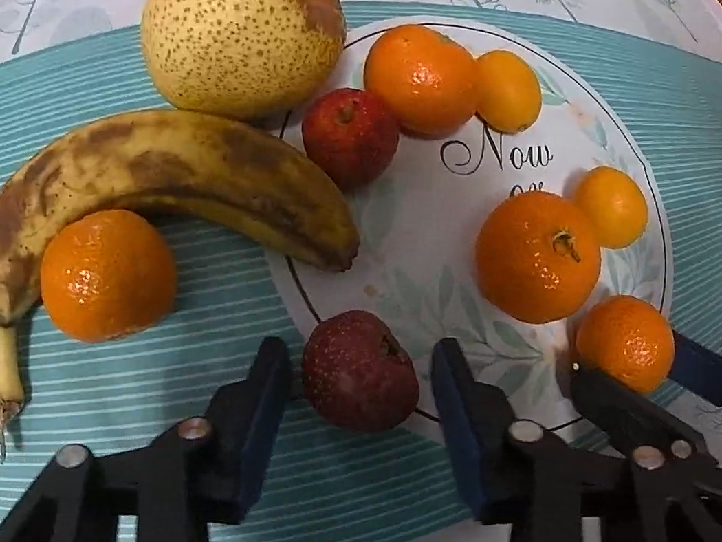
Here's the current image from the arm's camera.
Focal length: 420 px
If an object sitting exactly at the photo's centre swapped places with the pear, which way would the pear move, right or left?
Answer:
Right
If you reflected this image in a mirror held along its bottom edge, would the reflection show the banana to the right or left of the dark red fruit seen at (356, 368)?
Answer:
Left
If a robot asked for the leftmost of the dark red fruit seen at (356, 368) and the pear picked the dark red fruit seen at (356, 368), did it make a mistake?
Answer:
Yes
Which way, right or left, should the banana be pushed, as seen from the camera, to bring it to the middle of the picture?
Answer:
Right
